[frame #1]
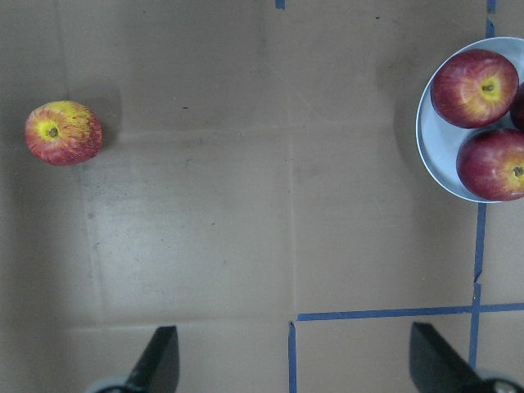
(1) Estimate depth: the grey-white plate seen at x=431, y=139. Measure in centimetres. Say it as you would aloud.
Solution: forty-four centimetres
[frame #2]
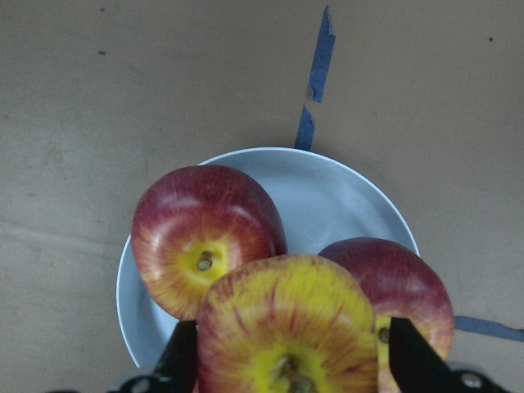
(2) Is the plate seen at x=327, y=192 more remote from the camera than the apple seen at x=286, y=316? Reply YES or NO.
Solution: YES
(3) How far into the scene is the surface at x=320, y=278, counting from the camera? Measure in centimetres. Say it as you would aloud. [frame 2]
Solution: thirteen centimetres
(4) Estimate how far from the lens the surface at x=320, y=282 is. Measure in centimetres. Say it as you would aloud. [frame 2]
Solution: twelve centimetres
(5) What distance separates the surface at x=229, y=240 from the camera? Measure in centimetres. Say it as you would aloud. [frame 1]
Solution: forty-seven centimetres
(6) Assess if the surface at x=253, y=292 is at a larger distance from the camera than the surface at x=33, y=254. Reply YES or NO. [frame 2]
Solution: NO
